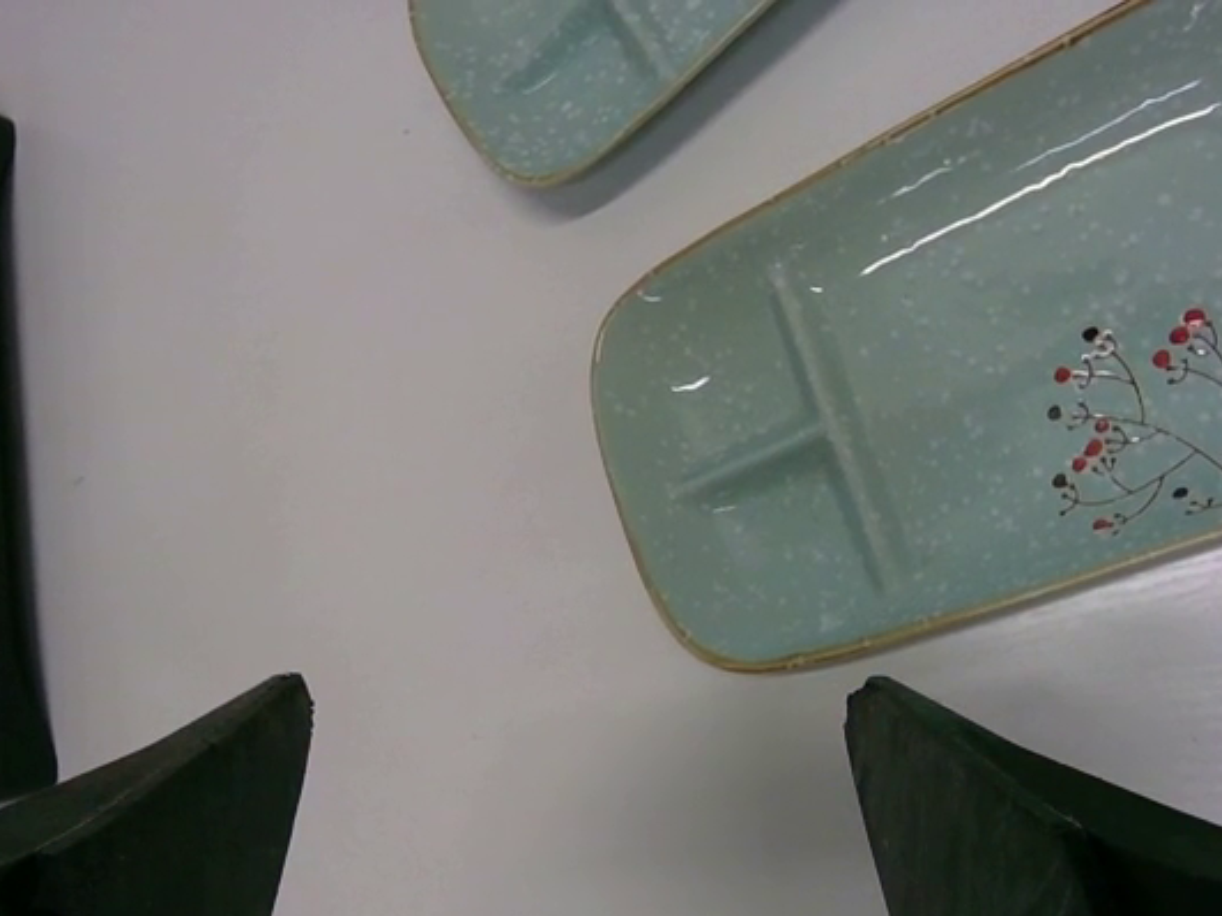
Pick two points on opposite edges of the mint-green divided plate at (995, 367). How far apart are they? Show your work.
Real size: about 13.4 cm
Edges: (920, 118), (1073, 583)
Size in pixels = sqrt((1073 - 920)^2 + (583 - 118)^2) = 490 px
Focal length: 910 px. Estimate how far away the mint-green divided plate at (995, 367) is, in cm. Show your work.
Depth = focal length * real size / size in pixels = 910 * 13.4 / 490 = 24.9 cm
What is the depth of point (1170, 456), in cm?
22.9
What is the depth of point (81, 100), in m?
0.504
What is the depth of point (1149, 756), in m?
0.238
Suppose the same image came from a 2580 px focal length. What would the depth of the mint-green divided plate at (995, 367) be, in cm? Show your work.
Depth = focal length * real size / size in pixels = 2580 * 13.4 / 490 = 70.6 cm
